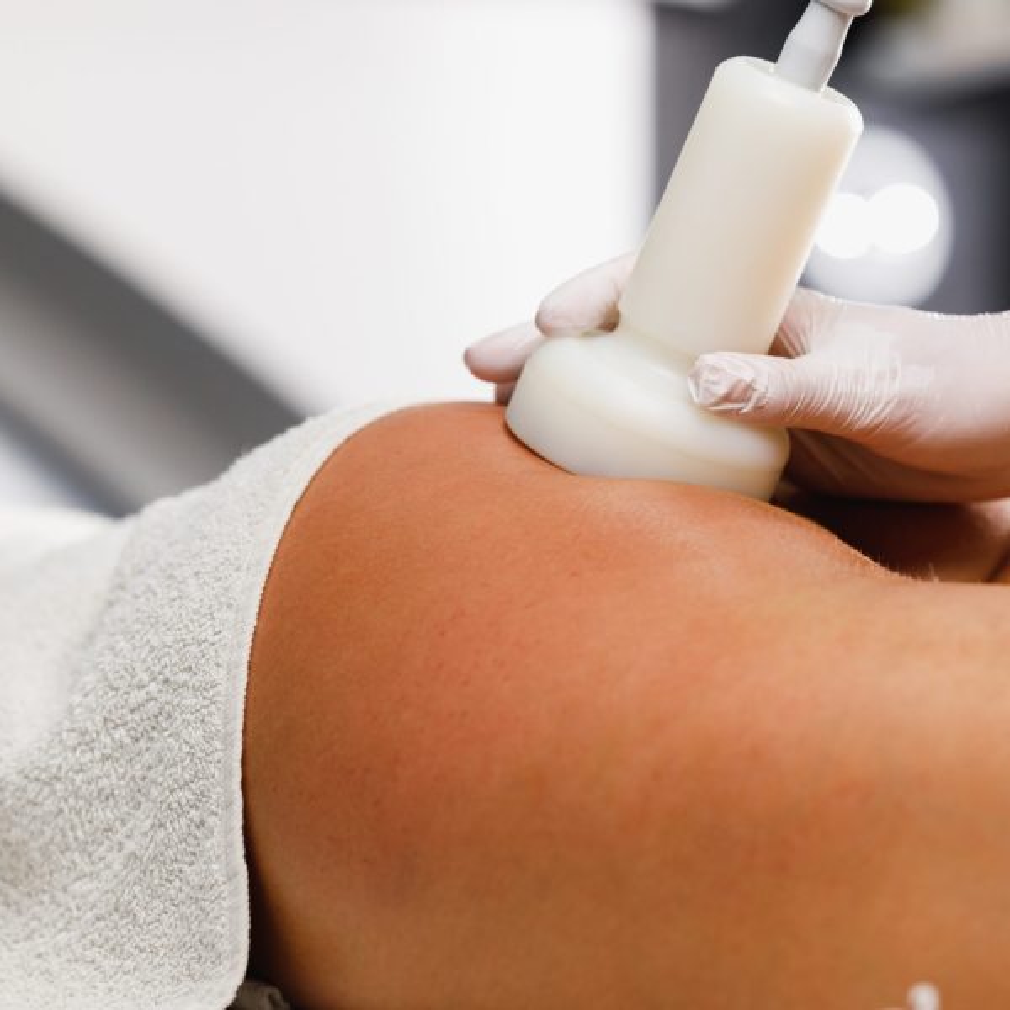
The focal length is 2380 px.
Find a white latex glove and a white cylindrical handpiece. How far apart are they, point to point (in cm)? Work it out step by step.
White latex glove: at (945, 372), depth ≈ 69.2 cm
White cylindrical handpiece: at (699, 293), depth ≈ 63.2 cm
Gap across the image ≈ 7.2 cm
Depth gap = 69.2 - 63.2 = 6.0 cm
Total distance = √(gap across the image² + depth gap²) = √(7.2² + 6.0²) = 9.4 cm
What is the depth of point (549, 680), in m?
0.557
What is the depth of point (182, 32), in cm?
122.2
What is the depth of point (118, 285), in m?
1.231
